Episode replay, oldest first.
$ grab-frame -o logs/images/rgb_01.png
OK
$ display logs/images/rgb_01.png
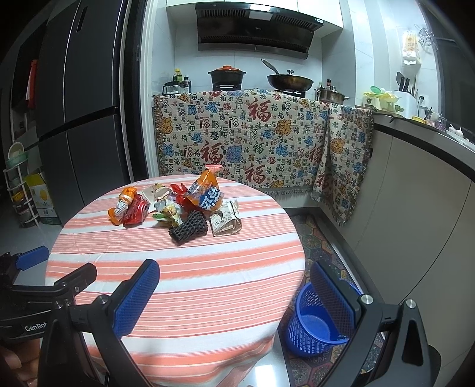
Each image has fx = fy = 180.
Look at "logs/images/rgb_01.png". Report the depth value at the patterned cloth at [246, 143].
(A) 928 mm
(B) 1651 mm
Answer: A
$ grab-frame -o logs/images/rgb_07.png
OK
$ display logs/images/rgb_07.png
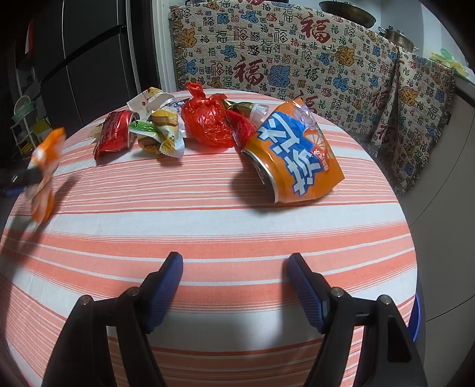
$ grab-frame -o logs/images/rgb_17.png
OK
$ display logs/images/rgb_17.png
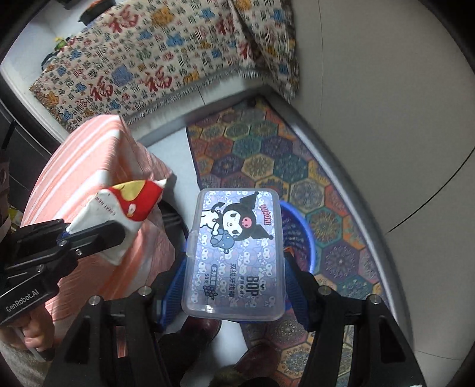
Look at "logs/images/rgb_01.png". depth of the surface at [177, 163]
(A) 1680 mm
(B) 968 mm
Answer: B
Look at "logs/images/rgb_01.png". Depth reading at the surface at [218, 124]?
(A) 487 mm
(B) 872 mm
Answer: B
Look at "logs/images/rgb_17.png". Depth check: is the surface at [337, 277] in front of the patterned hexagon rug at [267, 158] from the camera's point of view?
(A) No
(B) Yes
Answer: B
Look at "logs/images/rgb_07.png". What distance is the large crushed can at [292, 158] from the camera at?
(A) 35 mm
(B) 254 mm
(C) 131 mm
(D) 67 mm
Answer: C
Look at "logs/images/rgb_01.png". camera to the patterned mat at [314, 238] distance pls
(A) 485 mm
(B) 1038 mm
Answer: B
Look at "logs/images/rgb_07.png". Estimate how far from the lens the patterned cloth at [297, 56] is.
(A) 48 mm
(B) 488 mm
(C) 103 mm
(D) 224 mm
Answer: B
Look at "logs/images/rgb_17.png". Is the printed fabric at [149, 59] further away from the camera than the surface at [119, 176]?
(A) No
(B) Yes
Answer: B
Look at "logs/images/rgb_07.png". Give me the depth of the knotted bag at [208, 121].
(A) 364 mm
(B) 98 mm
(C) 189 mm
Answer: C
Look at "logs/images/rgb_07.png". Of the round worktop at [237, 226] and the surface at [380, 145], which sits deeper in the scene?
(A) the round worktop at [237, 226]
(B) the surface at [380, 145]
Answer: B
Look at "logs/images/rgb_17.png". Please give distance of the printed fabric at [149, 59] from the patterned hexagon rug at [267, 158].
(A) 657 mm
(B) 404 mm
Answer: A
